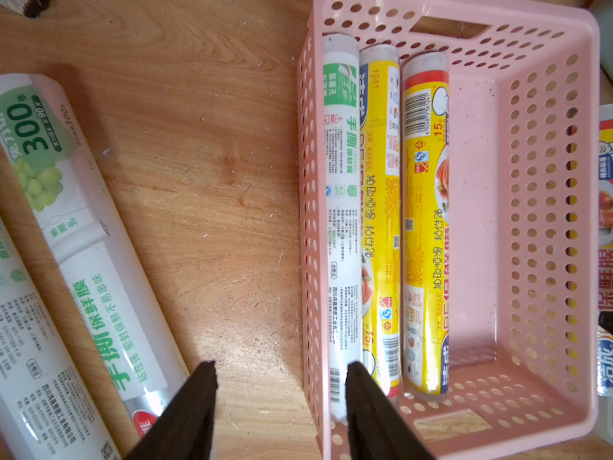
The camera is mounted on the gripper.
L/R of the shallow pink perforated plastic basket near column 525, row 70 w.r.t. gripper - right
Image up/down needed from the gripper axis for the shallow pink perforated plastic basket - up
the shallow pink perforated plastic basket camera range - 27 centimeters
